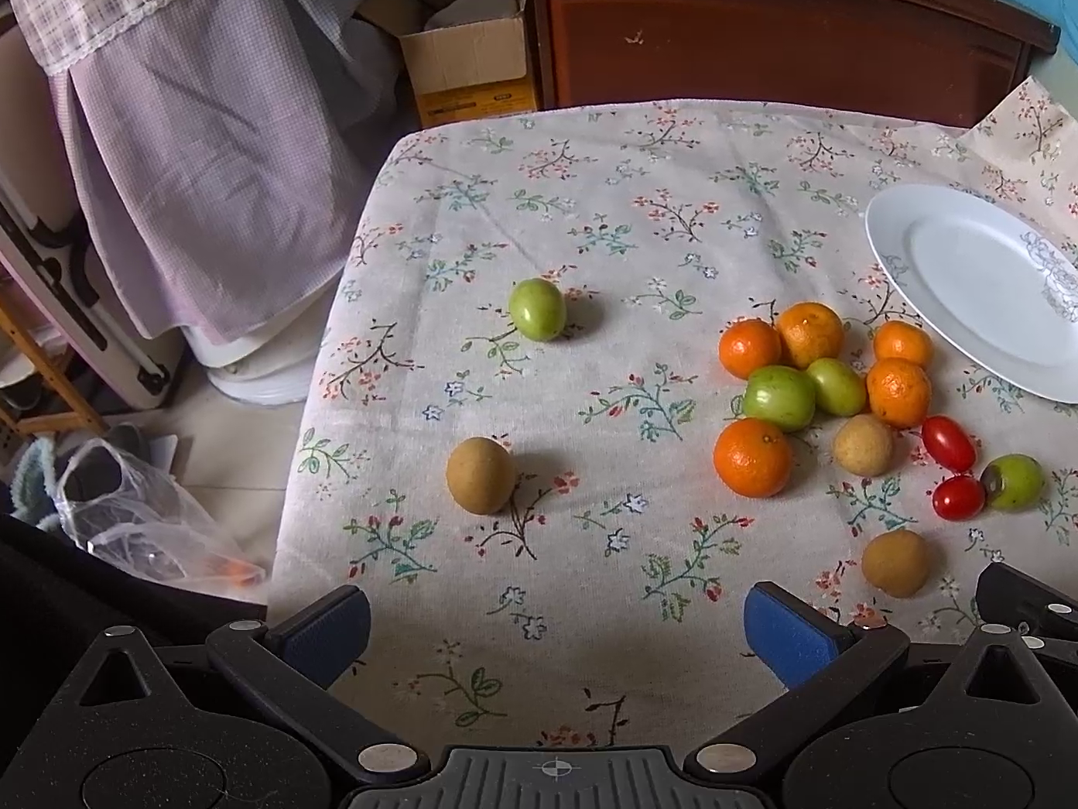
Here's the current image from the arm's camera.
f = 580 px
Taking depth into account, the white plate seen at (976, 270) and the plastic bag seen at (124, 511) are 29.3 inches apart.
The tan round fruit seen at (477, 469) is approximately 1.1 inches in width.
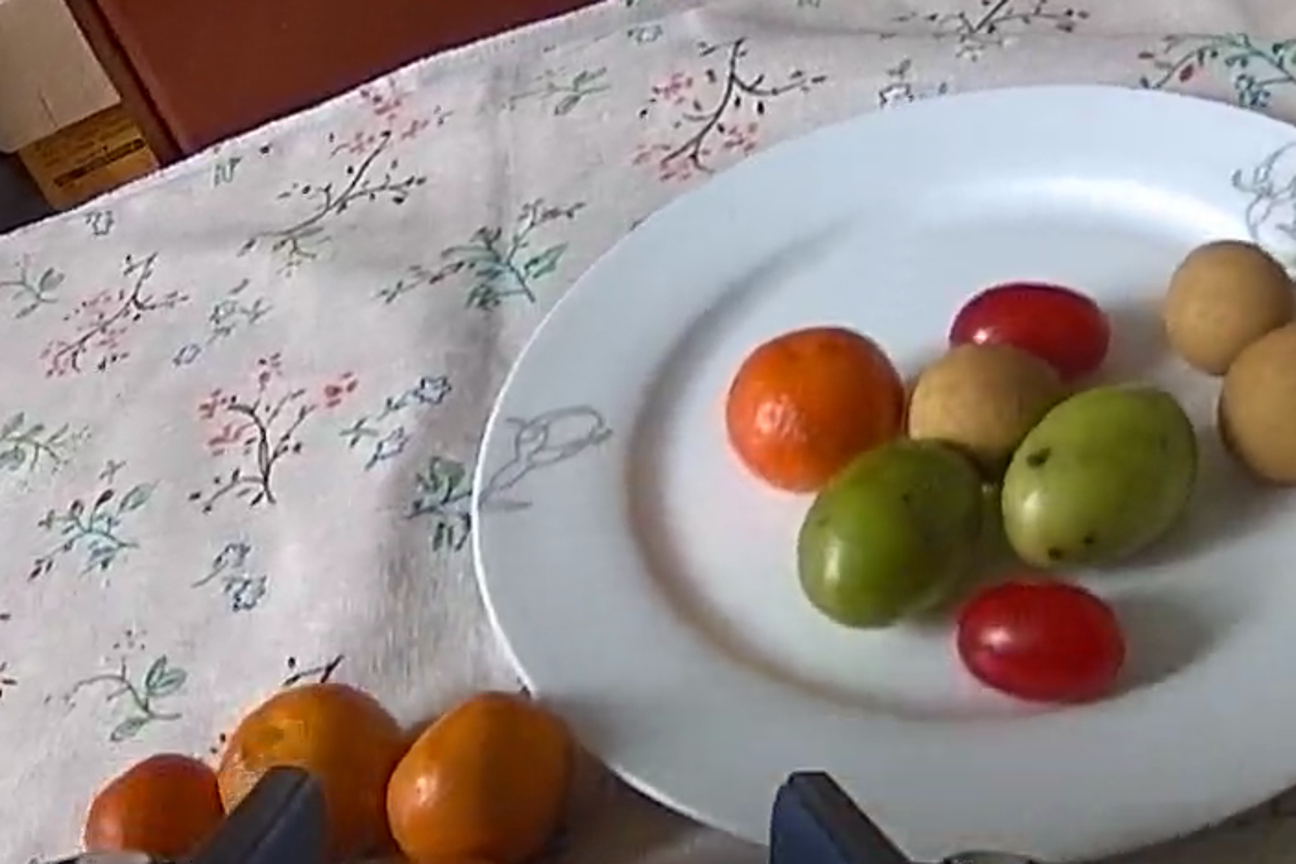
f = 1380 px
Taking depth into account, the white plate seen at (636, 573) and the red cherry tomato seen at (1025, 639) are 3.1 inches apart.
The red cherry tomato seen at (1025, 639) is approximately 0.7 inches in width.
